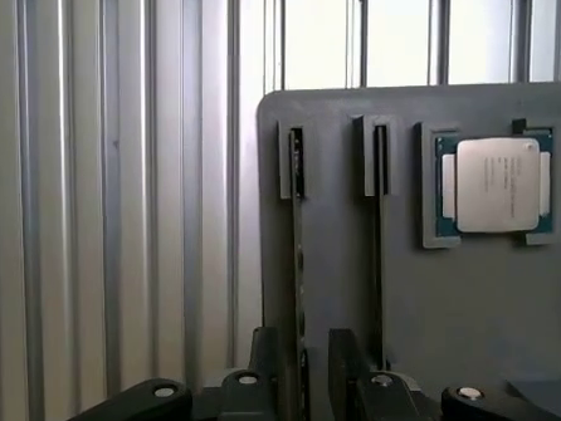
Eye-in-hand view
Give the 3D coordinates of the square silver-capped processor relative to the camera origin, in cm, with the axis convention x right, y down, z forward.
(10.5, -1.5, 22.0)
